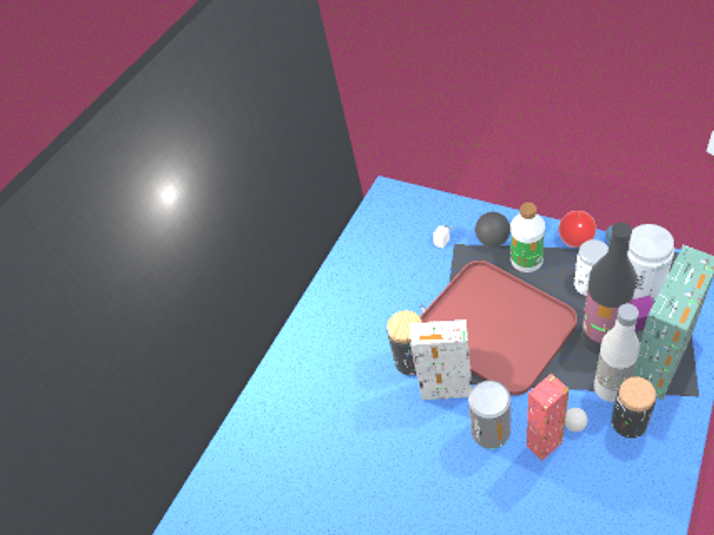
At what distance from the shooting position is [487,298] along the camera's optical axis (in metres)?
1.362

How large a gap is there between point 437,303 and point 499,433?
0.320 m

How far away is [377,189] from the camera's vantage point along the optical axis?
1.597 metres

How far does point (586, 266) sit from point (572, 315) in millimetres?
101

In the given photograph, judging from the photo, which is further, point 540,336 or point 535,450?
point 540,336

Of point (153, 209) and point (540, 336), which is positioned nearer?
point (153, 209)

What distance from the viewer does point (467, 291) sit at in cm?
138.0

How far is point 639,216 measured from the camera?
7.237 ft

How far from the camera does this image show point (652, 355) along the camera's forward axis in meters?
1.094

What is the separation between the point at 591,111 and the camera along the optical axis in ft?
8.340

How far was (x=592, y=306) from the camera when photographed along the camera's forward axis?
1159 mm

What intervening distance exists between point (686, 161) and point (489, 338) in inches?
56.01

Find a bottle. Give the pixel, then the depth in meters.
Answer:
[617, 353], 1.077 meters

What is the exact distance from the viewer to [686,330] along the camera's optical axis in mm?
1002

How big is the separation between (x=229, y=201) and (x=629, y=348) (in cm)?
70.0

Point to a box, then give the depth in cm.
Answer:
(442, 358), 114.5 cm

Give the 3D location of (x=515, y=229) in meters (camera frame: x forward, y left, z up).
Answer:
(1.316, -0.296, 0.070)

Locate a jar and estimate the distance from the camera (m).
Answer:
[651,258], 1.193 m

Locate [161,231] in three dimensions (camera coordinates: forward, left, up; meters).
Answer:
(1.124, 0.286, 0.053)
